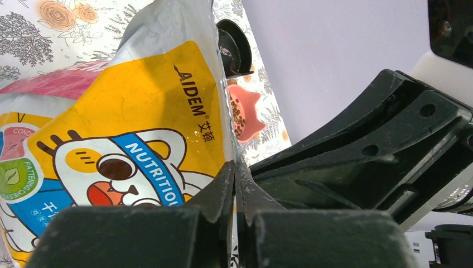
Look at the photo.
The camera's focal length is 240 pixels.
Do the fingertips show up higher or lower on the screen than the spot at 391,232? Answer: In the picture, the fingertips appear higher than the spot at 391,232.
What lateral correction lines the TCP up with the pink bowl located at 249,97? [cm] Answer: Estimate: 2.8 centimetres right.
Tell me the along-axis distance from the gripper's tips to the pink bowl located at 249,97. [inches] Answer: The pink bowl located at 249,97 is 13.6 inches ahead.
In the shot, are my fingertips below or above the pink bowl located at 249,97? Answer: The fingertips appear below the pink bowl located at 249,97 in the shot.
